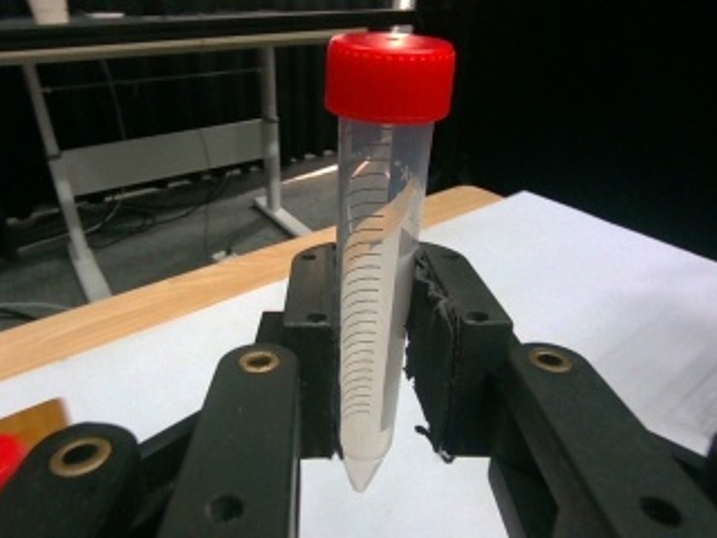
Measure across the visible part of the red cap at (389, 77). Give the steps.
True size: about 1.8 cm
Opposite edges: (326, 77), (451, 77)
Size in the image = 451 - 326 = 125 px
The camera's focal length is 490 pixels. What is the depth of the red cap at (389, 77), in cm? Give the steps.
Distance = focal length * true size / size in the image = 490 * 1.8 / 125 = 7.1 cm
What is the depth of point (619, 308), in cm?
44.9
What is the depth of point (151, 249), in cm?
177.6
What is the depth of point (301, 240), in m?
0.59
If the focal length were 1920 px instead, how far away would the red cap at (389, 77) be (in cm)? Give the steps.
Distance = focal length * true size / size in the image = 1920 * 1.8 / 125 = 27.6 cm
